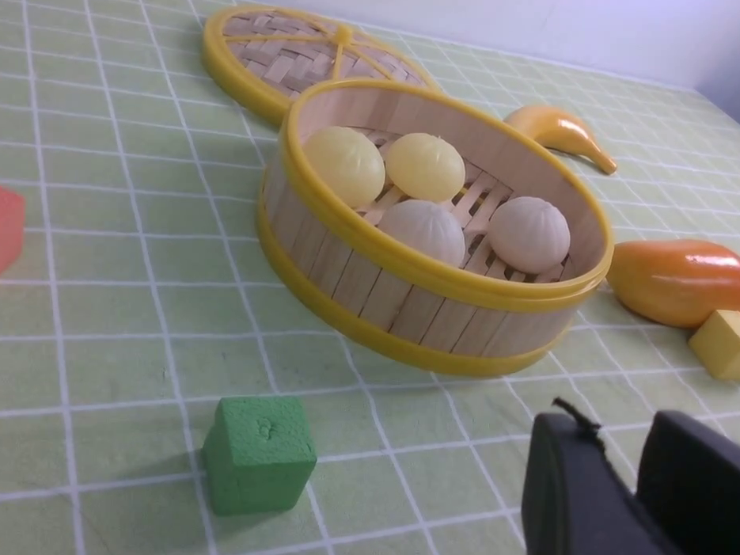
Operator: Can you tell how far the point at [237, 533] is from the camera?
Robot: 28.0 centimeters
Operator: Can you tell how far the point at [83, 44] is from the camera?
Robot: 52.8 centimeters
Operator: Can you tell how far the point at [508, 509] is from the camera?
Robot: 34.2 centimeters
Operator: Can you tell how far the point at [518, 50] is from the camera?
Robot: 94.7 centimeters
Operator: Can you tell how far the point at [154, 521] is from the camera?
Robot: 27.0 centimeters
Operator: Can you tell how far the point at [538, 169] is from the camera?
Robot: 54.3 centimeters
